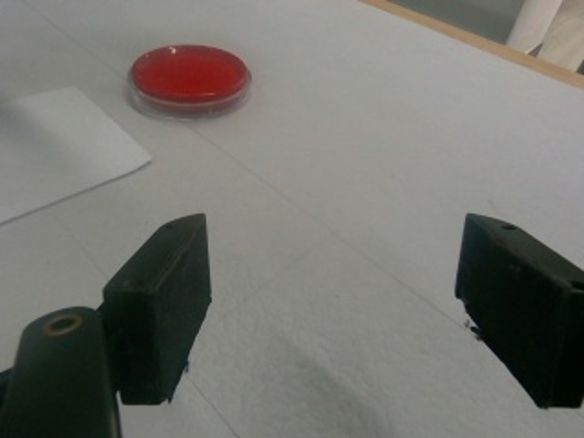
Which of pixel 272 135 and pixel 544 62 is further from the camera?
pixel 544 62

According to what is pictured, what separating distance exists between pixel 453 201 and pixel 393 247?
0.055 m

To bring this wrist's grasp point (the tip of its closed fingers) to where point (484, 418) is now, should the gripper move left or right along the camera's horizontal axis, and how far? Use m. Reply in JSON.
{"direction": "right", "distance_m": 0.057}

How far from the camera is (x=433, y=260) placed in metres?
0.187

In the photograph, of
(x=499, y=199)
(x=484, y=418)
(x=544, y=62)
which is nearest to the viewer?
(x=484, y=418)

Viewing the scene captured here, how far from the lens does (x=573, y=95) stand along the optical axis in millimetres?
325

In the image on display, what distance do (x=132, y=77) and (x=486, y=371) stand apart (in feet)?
0.826

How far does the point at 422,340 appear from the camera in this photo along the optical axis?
157 mm

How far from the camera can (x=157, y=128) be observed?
240 millimetres

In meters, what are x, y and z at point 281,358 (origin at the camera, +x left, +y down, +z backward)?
(0.004, 0.052, -0.146)

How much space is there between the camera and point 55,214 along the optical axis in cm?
18.5

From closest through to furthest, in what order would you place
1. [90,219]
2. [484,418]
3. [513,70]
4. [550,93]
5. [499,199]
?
[484,418]
[90,219]
[499,199]
[550,93]
[513,70]

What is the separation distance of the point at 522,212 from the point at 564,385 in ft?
0.575

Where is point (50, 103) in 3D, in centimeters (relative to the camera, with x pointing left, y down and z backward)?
(15.1, -7.2, -24.8)

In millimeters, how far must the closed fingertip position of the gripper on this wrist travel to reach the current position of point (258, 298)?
63

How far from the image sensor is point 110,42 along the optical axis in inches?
12.40

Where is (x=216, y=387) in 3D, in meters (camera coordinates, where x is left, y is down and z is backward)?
(0.026, 0.058, -0.137)

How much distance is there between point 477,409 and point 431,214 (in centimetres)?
9.9

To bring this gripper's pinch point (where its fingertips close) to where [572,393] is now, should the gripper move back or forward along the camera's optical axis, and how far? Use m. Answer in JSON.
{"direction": "back", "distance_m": 0.046}

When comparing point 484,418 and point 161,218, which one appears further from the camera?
point 161,218

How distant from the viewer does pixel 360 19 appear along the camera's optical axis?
1.328 ft

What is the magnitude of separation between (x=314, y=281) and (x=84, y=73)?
22.7 centimetres

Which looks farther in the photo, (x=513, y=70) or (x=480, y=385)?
(x=513, y=70)

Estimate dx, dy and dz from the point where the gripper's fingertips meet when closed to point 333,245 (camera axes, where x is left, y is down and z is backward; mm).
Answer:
(-9, 6, -76)

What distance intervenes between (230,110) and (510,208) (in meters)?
0.180

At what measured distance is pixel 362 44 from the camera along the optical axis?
1.177 feet

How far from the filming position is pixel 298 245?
186mm
